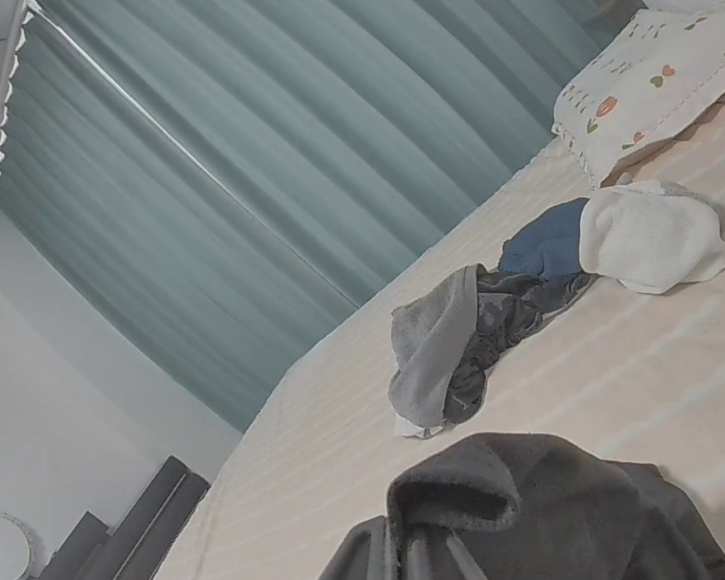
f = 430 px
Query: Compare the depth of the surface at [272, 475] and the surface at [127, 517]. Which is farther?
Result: The surface at [127, 517] is deeper.
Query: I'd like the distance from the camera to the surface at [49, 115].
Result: 2.13 m.
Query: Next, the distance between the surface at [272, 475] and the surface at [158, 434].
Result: That's roughly 2.14 m.
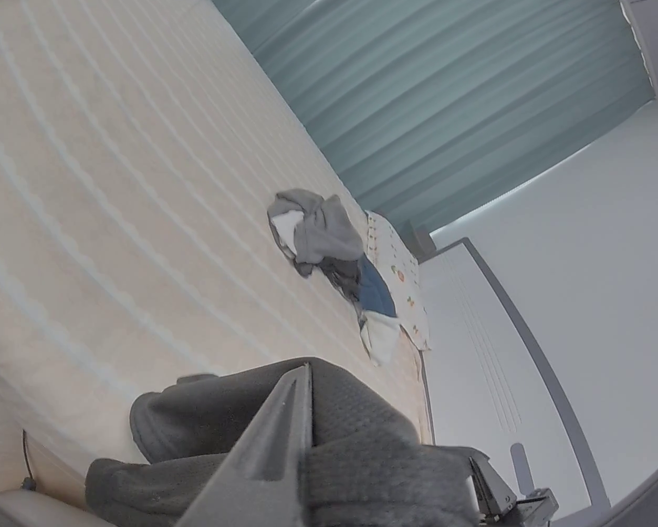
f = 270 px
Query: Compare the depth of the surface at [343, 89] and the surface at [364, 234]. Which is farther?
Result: The surface at [343, 89] is deeper.
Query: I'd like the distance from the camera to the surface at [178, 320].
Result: 0.31 m.
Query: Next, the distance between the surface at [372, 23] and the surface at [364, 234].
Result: That's roughly 1.27 m.
